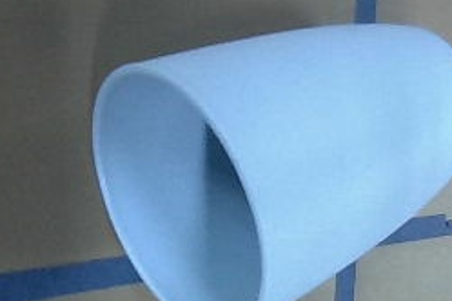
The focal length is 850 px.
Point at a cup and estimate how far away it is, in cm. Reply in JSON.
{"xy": [260, 160], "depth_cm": 20.4}
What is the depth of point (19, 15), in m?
0.232
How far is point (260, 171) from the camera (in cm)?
20.3
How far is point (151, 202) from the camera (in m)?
0.254
